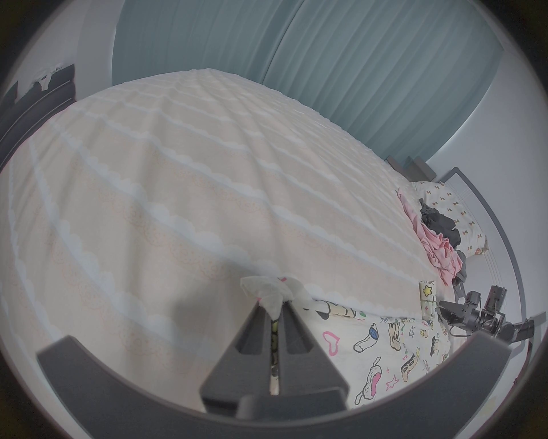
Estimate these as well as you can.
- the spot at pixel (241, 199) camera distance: 0.163 m.
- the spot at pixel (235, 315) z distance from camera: 0.099 m.
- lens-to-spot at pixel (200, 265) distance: 0.109 m.
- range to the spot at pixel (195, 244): 0.116 m.
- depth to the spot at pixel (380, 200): 0.363 m.
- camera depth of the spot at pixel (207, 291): 0.100 m.
